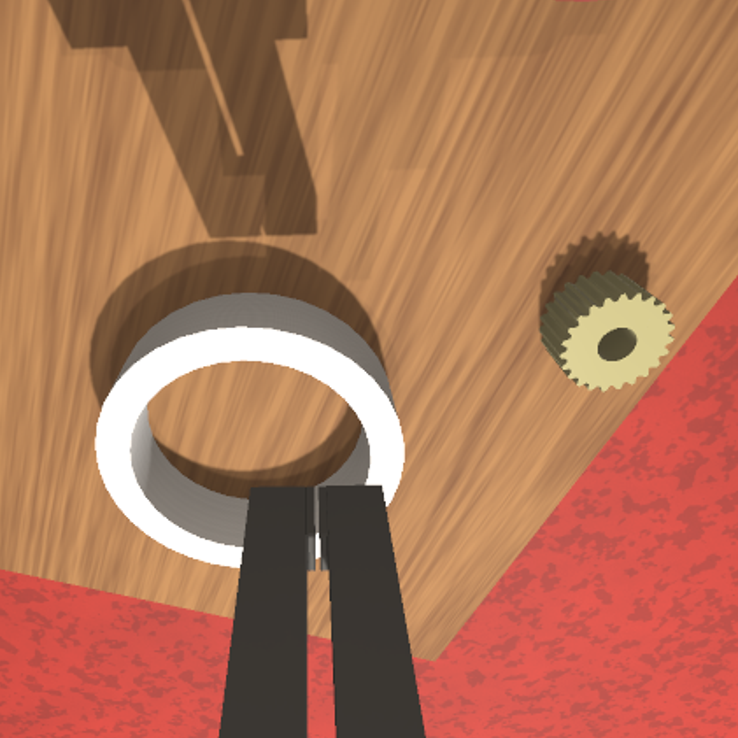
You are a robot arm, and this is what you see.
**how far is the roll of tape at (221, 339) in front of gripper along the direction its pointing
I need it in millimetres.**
About 42 mm

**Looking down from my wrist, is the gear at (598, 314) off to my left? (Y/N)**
N

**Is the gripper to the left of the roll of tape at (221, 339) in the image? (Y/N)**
N

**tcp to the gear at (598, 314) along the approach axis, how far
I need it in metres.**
About 0.050 m

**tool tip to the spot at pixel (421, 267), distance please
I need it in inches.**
About 3.2 in

